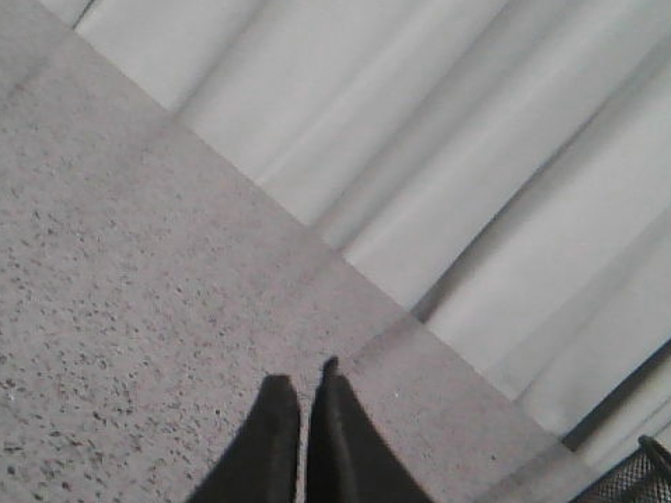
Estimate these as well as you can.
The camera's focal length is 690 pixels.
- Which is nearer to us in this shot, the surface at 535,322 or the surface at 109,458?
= surface at 109,458
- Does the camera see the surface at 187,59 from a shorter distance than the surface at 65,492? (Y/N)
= N.
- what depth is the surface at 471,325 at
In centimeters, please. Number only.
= 69.2
